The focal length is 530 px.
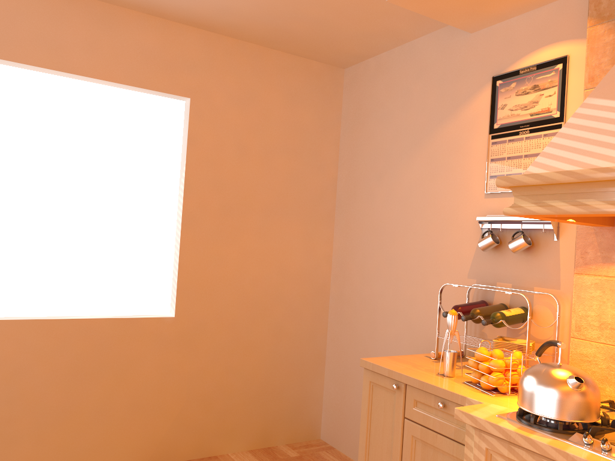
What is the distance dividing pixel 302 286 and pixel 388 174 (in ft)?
3.27

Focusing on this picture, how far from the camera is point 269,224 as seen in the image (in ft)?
11.8

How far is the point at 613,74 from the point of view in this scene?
68.5 inches

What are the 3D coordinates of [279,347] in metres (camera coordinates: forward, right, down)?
(3.66, -0.19, 0.81)

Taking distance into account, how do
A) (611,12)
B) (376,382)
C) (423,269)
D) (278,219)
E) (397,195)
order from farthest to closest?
1. (278,219)
2. (397,195)
3. (423,269)
4. (376,382)
5. (611,12)

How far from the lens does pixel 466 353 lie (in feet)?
9.07

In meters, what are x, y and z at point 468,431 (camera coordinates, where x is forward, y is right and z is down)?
(1.81, 0.55, 0.68)

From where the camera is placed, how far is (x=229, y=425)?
3.48 metres

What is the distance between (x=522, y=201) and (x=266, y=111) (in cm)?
218

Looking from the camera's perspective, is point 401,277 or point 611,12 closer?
point 611,12

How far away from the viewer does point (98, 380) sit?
3.05 metres

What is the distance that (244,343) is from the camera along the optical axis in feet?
11.6

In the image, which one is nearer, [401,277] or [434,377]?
[434,377]

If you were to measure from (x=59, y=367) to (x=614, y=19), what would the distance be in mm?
3134

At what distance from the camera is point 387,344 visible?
3303mm

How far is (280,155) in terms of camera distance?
364 cm

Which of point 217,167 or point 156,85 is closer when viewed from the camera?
point 156,85

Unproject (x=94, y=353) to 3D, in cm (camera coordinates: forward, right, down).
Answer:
(304, -121, 70)

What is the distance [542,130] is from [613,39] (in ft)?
1.64

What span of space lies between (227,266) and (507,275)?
1.72 meters

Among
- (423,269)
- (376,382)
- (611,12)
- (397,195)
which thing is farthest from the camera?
(397,195)

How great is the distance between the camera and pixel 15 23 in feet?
9.21

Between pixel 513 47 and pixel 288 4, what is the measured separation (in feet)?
3.95
